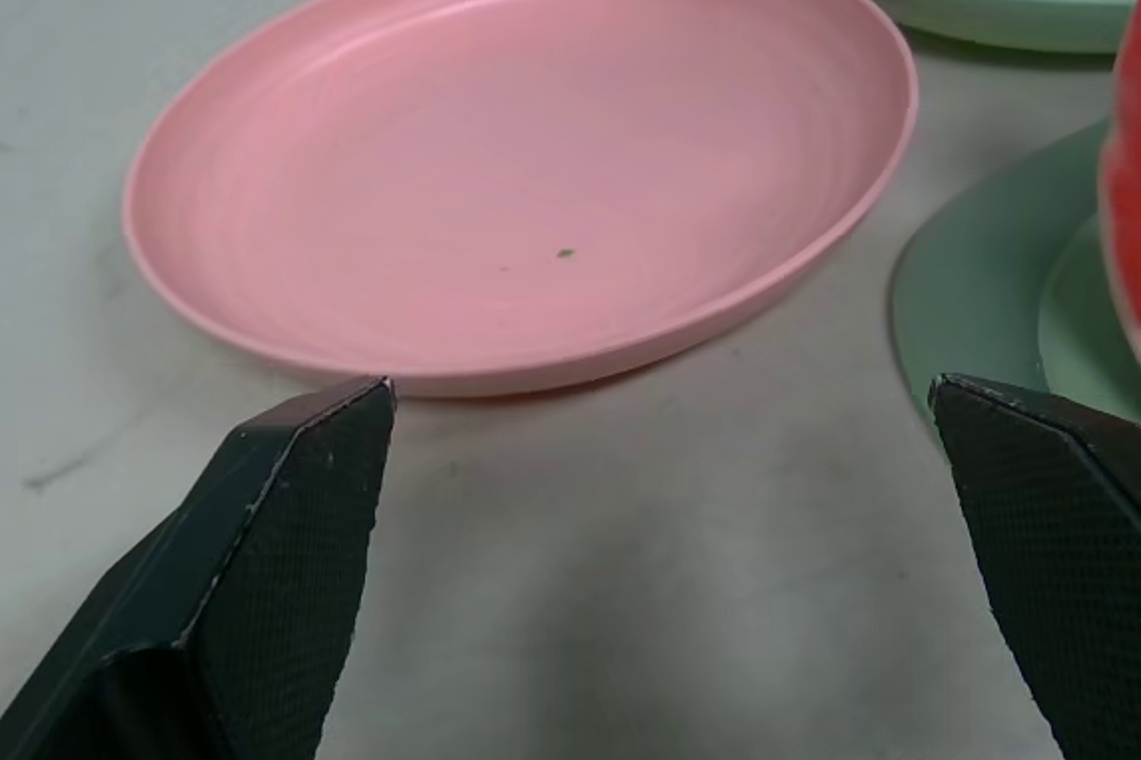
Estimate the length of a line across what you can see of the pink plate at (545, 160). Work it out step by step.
Physical span ≈ 17.9 cm
Endpoints: (135, 258), (917, 72)
Apparent span = sqrt((917 - 135)^2 + (258 - 72)^2) = 804 px
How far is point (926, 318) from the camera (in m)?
0.158
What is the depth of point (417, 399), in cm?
16.5
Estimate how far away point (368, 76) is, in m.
0.251
